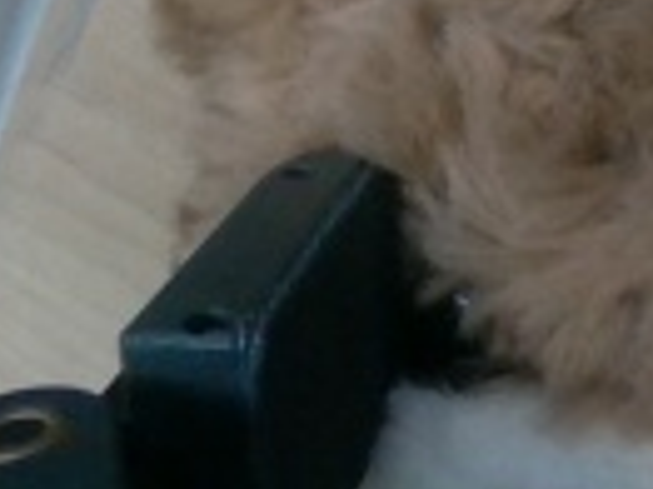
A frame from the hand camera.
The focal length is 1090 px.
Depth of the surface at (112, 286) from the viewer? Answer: Roughly 25.4 cm.
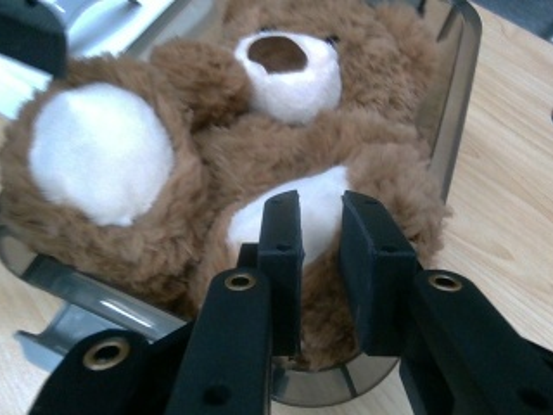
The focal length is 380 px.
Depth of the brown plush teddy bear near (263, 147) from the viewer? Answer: Roughly 17.9 cm.
